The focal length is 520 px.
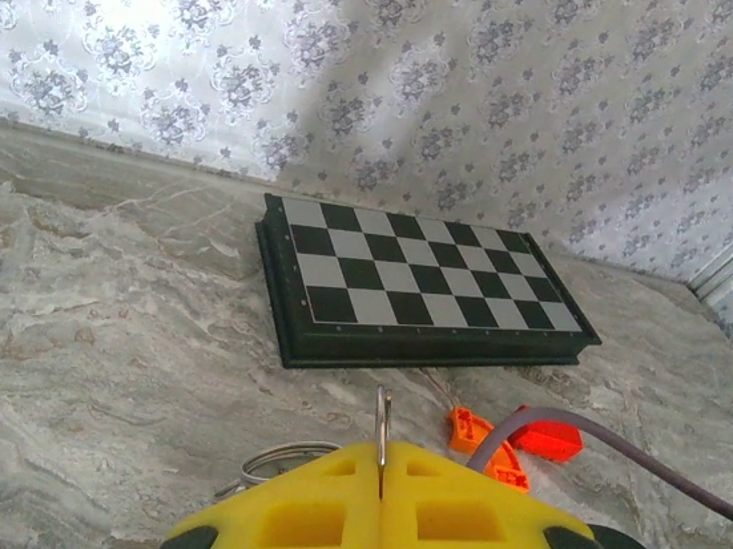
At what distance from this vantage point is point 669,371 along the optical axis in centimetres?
66.6

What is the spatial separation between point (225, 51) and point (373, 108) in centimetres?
16.5

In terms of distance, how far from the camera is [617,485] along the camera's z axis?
0.49m

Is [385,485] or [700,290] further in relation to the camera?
[700,290]

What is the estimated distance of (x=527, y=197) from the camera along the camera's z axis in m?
0.71

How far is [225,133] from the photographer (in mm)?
573

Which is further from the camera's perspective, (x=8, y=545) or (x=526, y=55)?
(x=526, y=55)

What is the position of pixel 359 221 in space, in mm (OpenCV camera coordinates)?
(-7, -56, 552)

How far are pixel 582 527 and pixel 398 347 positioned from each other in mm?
406

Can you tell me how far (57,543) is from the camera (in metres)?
0.29

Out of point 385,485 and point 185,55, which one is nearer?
point 385,485

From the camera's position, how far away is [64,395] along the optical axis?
34.9 centimetres

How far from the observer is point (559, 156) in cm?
67.5

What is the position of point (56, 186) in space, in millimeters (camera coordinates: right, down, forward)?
(-283, -80, 476)

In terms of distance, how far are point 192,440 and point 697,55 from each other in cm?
67.6

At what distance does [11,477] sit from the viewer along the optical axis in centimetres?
30.4

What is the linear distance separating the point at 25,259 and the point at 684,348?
2.589ft
